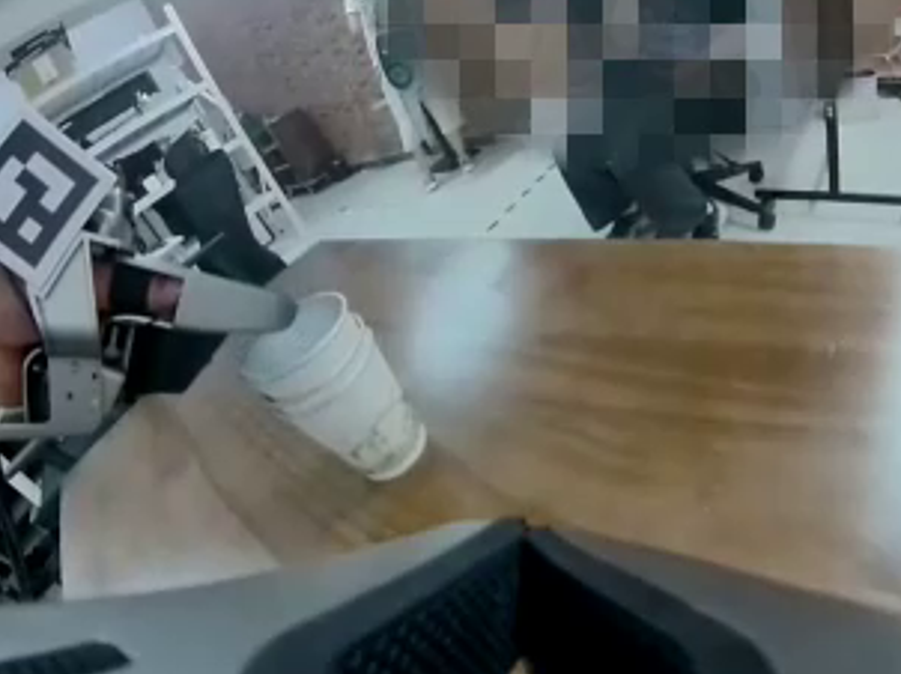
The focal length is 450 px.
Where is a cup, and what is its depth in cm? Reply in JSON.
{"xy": [344, 389], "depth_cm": 24.6}
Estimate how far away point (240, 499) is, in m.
0.33
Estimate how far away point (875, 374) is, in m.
0.21
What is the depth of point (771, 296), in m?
0.29
